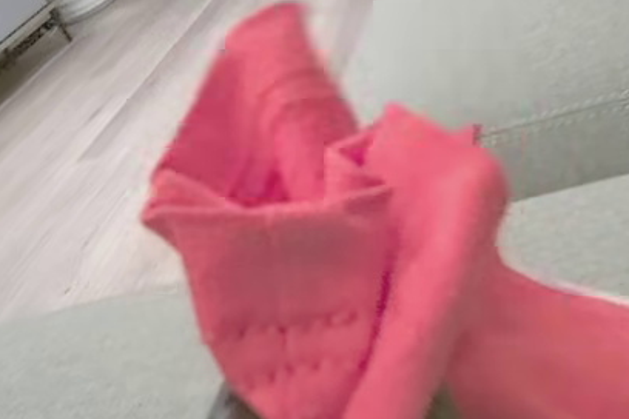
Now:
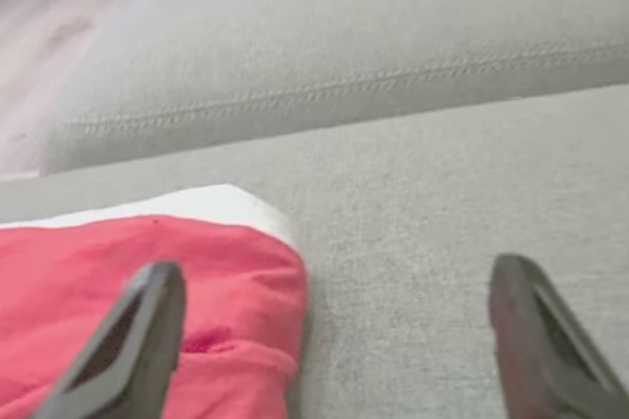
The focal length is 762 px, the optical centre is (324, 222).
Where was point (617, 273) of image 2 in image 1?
out of view
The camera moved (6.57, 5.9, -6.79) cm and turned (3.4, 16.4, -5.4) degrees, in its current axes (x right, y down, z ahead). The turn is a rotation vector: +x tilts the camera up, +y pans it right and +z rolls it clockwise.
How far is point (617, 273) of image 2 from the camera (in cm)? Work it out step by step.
Same point in image 1: out of view, so can't triangulate
Depth ≈ 24.4 cm
